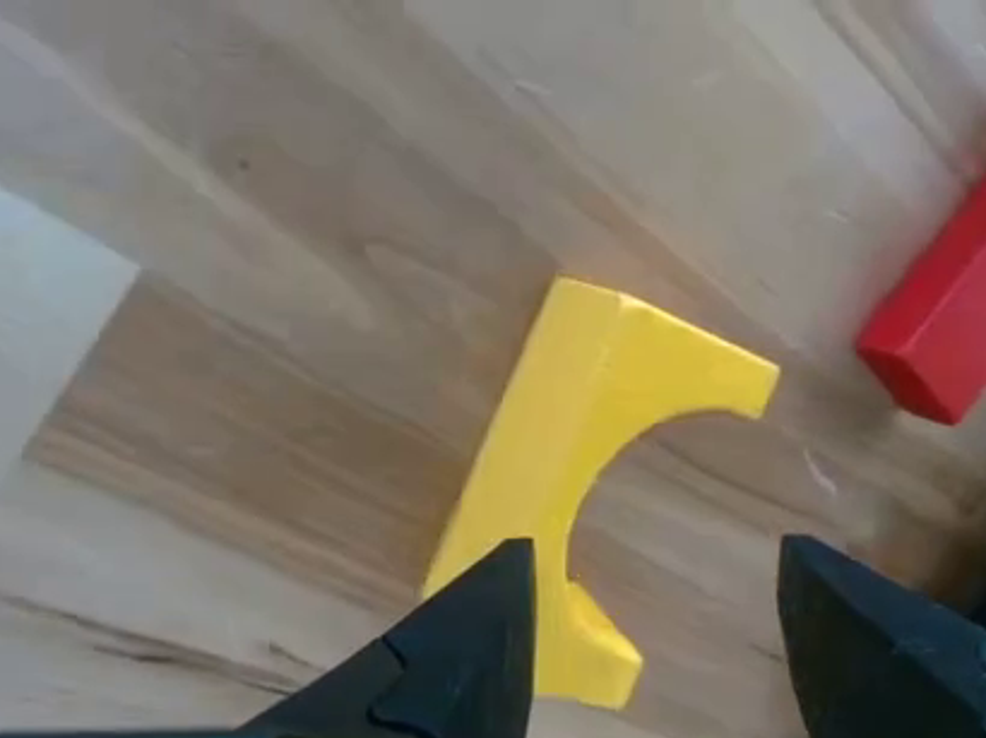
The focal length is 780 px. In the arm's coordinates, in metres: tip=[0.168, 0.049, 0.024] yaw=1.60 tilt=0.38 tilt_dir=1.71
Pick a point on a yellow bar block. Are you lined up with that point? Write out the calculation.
Yellow bar block: at (621, 369)
Where the gripper would land: (563, 462)
Offset right in the picture ≈ -0.001 m
Offset up in the picture ≈ 0.024 m
Picture right, in the arm's axes = (cos(yaw), sin(yaw)) = (cos(1.60), sin(1.60)) = (-0.029, 1.000)
Picture up, in the arm's axes = (-sin(yaw), cos(yaw)) = (-1.000, -0.029)
Move = offset right × picture right + offset up × picture up = -0.001 × (-0.029, 1.000) + 0.024 × (-1.000, -0.029) = (-0.024, -0.002) m
Goal = tip + move = (0.168, 0.049) + (-0.024, -0.002) = (0.144, 0.047) m
Distance to move = √((-0.024)² + (-0.002)²) = 0.024 m
Lined up (within 0.02 m)? 0.024 ≥ 0.02, so no
